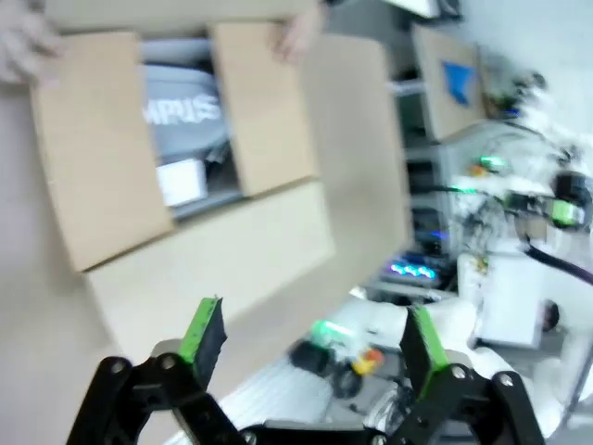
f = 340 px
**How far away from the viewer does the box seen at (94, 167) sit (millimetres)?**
285 mm

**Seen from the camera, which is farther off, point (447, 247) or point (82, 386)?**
point (447, 247)

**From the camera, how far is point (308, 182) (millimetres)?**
496 mm

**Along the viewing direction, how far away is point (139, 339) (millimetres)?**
322 mm

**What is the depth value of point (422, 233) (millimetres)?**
1793 mm

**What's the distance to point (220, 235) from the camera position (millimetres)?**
397 mm

